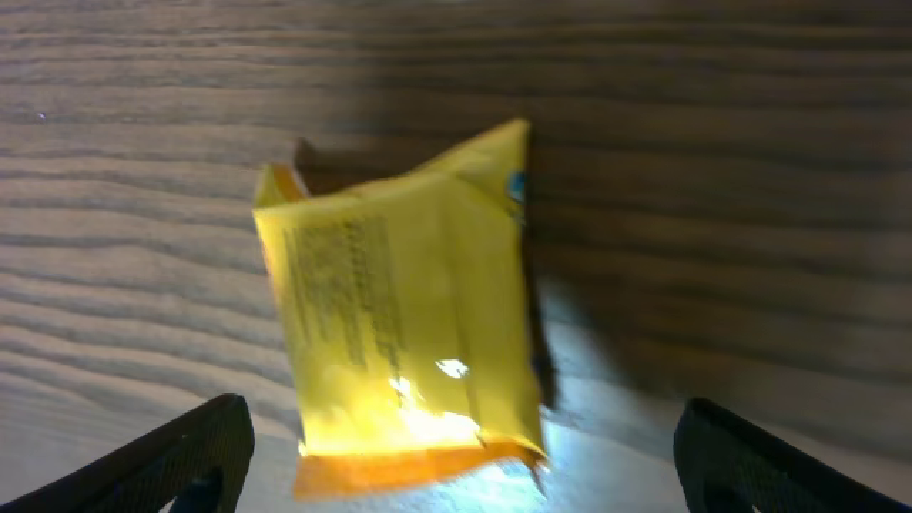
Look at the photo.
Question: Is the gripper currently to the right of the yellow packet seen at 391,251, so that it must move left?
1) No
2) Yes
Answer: 2

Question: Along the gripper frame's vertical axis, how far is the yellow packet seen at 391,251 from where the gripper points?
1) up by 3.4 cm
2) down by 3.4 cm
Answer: 1

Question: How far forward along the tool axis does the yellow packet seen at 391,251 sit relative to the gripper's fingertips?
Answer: 1.0 cm

